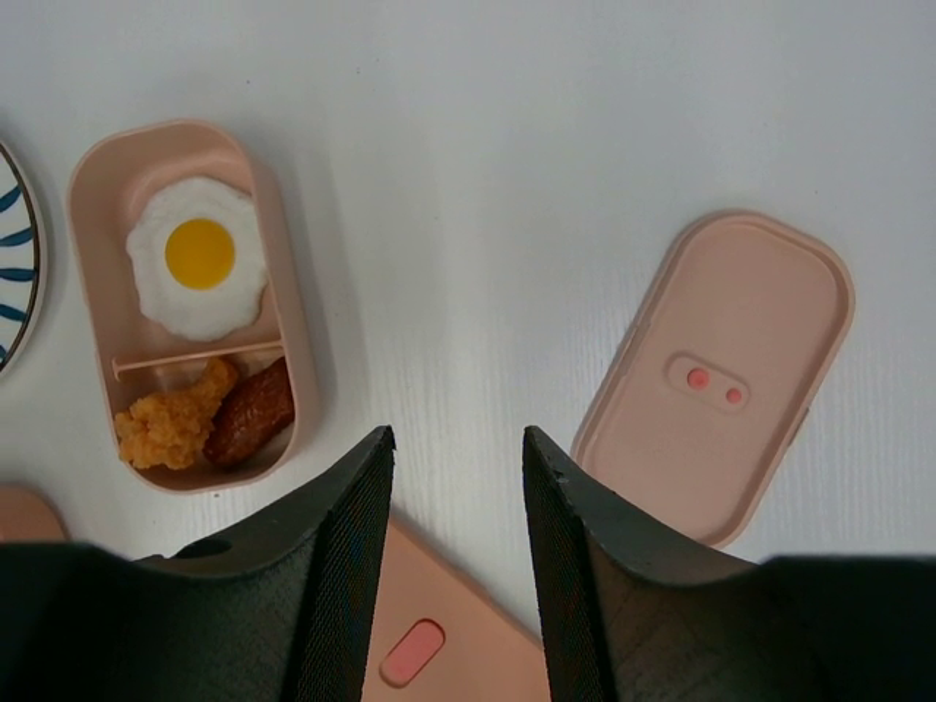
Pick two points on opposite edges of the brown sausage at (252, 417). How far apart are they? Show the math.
Physical size ~ 3.3 cm
Edge pixels: (231, 393), (271, 438)
Size in pixels = sqrt((271 - 231)**2 + (438 - 393)**2) = 60 px
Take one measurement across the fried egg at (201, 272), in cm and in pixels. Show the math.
Physical size ~ 9.1 cm
Edge pixels: (179, 182), (217, 338)
Size in pixels = sqrt((217 - 179)**2 + (338 - 182)**2) = 161 px
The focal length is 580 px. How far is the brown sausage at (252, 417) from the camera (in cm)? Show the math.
Distance = focal length * physical size / size in pixels = 580 * 3.3 / 60 = 31.9 cm
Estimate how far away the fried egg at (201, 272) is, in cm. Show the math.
Distance = focal length * physical size / size in pixels = 580 * 9.1 / 161 = 32.8 cm
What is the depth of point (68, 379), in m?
0.339
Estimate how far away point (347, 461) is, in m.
0.113
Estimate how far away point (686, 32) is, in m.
0.308
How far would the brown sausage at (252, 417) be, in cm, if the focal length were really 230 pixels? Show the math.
Distance = focal length * physical size / size in pixels = 230 * 3.3 / 60 = 12.7 cm
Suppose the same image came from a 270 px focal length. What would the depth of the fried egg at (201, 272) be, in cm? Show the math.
Distance = focal length * physical size / size in pixels = 270 * 9.1 / 161 = 15.3 cm
